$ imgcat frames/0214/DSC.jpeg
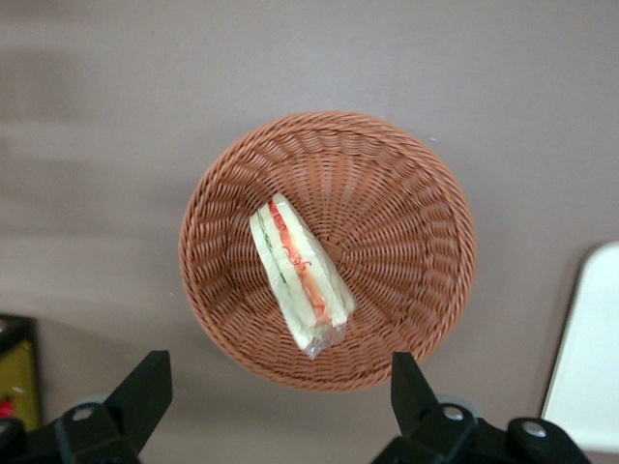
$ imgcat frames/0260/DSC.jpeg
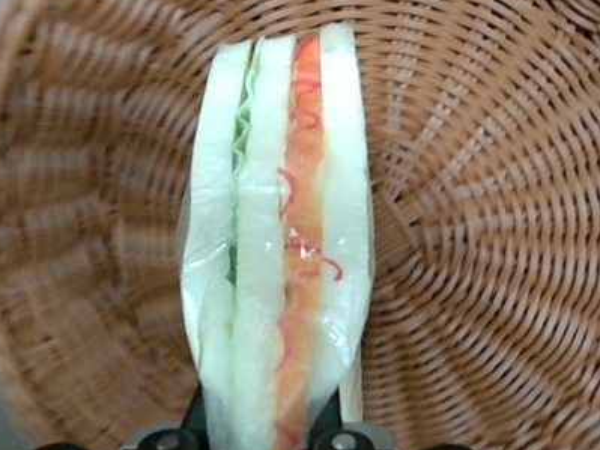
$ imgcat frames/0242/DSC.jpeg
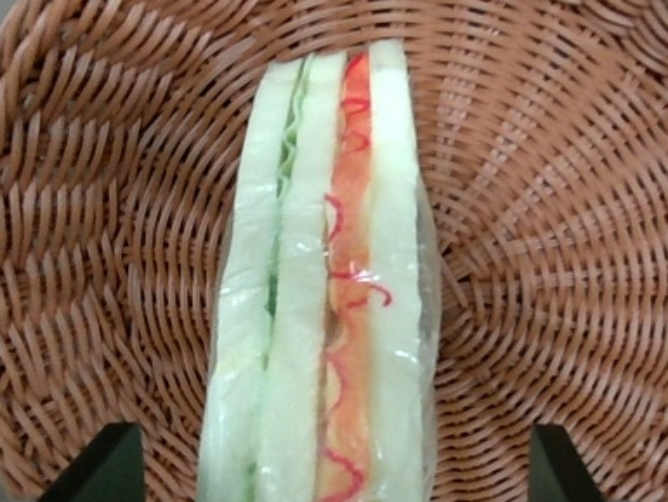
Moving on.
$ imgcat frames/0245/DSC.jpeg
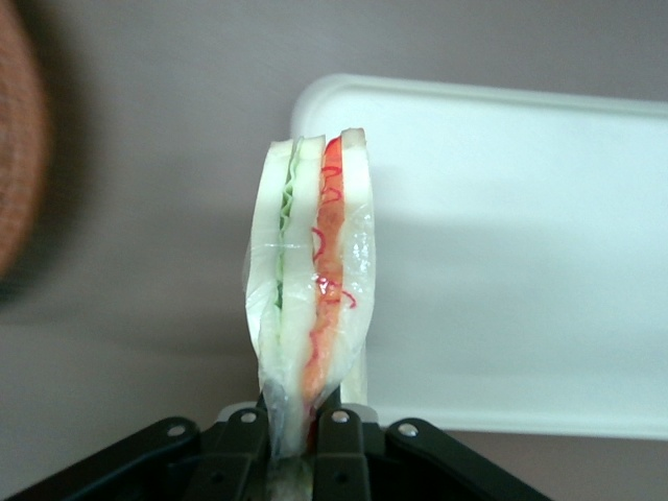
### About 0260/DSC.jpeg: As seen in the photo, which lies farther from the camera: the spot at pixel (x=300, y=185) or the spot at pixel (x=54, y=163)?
the spot at pixel (x=54, y=163)

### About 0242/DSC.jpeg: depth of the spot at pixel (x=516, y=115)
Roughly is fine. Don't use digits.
twenty-two centimetres

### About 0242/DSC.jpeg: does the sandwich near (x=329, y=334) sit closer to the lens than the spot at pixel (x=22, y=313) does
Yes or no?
yes

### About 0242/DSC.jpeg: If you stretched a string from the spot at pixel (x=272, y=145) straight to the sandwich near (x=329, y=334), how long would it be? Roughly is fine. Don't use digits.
six centimetres

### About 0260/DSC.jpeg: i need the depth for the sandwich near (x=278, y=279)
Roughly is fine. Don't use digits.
fourteen centimetres

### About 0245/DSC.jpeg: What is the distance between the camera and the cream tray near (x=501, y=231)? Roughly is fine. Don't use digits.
thirty centimetres

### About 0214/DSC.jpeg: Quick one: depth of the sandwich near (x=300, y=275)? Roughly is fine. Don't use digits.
thirty-three centimetres

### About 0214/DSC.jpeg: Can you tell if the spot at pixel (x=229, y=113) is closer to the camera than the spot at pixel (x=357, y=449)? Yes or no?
yes

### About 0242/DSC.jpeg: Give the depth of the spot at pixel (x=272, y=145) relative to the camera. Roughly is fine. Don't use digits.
nineteen centimetres

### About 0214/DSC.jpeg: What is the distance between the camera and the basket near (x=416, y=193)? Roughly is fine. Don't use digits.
thirty-nine centimetres

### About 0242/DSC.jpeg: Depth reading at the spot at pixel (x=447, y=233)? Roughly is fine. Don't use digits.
twenty-four centimetres

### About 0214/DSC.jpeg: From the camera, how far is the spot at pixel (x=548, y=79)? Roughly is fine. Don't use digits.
thirty-seven centimetres

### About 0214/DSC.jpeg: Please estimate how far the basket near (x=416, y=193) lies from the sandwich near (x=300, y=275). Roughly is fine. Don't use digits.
fifteen centimetres

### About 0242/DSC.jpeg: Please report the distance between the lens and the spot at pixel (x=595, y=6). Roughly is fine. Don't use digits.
twenty-one centimetres

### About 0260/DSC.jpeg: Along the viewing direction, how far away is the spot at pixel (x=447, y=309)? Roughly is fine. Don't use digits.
twenty-four centimetres

